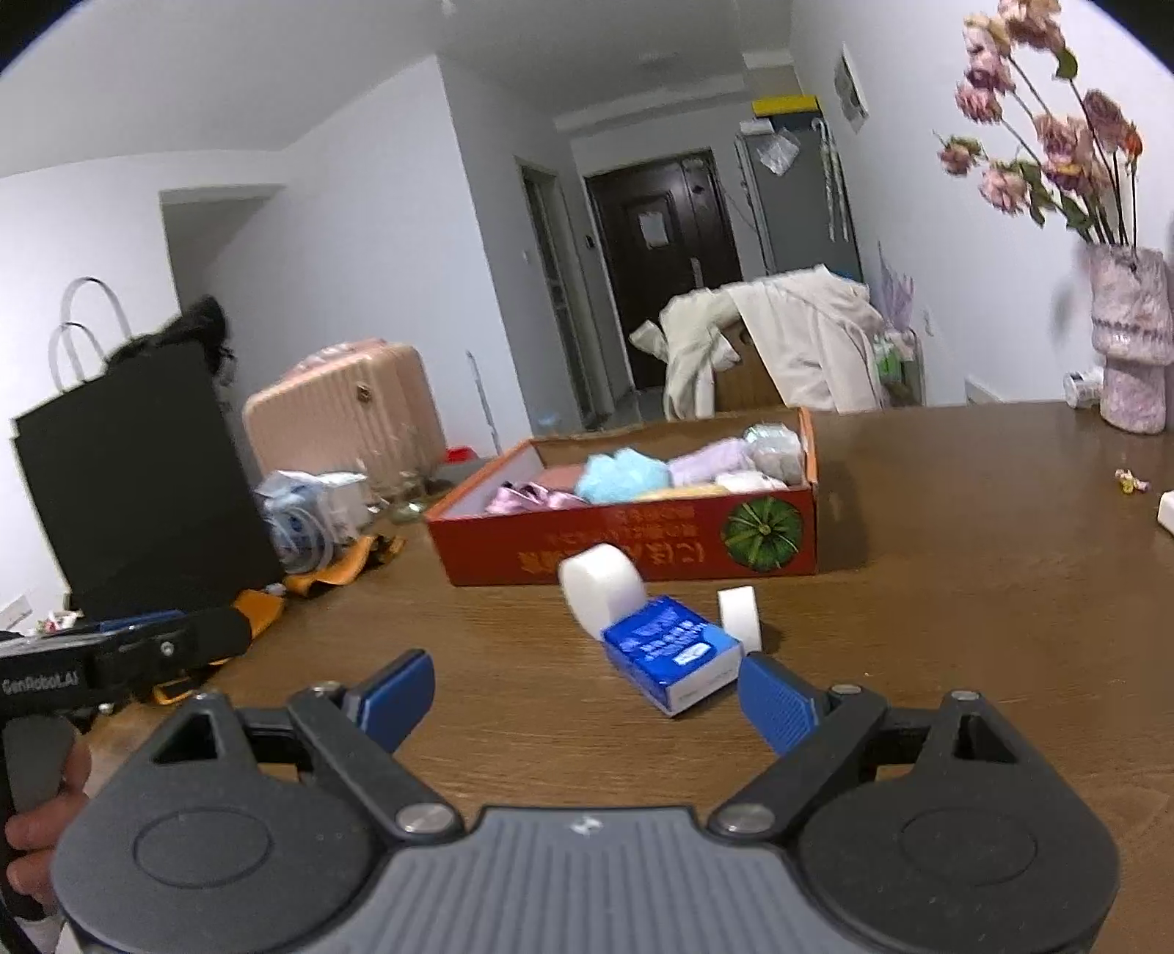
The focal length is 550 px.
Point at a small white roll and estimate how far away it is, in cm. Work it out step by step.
Location: (601, 584)
Opposite edges: (582, 553), (621, 619)
Size in pixels = sqrt((621 - 582)^2 + (619 - 553)^2) = 77 px
True size: about 5.0 cm
Distance from the camera = focal length * true size / size in pixels = 550 * 5.0 / 77 = 35.7 cm
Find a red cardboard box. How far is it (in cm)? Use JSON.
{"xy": [703, 538], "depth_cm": 38.9}
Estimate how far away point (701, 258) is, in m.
4.272
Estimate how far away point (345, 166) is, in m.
2.564
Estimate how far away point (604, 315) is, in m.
4.487
